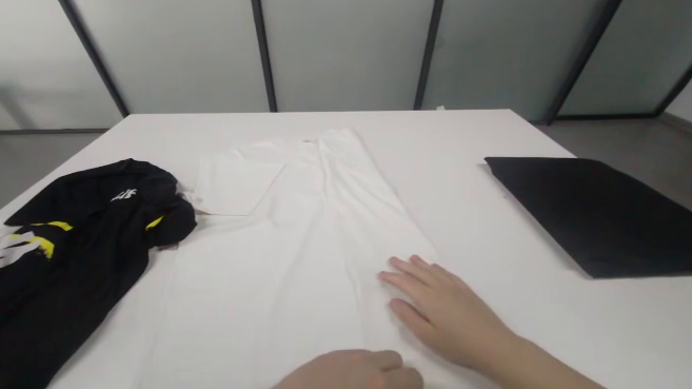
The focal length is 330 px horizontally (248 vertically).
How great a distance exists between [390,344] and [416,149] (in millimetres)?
528

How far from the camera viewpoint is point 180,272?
51.8 centimetres

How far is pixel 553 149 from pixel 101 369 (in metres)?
0.984

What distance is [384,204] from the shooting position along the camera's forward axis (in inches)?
25.19

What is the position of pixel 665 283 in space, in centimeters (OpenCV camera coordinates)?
(45.6, 16.1, 52.3)

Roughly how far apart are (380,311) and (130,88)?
2.453m

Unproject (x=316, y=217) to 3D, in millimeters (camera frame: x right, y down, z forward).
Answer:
(-54, 49, 611)

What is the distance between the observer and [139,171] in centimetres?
71.4

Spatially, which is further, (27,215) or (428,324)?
(27,215)

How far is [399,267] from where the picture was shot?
1.711 ft

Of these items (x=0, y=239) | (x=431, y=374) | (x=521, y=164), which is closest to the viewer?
(x=431, y=374)

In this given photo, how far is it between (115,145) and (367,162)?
650 mm

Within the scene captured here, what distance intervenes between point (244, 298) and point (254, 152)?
1.432 feet

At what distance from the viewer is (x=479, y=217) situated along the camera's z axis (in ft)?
2.037

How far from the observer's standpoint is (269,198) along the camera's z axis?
25.63 inches

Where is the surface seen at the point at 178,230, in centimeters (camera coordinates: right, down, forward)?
(-27.4, 7.2, 55.3)

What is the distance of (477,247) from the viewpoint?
564 mm

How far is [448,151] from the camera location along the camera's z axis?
0.786 m

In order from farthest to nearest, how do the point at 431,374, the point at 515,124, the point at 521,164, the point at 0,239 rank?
the point at 515,124, the point at 521,164, the point at 0,239, the point at 431,374

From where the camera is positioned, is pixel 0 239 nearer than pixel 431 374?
No

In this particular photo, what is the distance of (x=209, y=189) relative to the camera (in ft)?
2.210

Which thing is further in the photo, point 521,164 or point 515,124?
point 515,124

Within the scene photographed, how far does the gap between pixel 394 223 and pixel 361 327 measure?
216mm
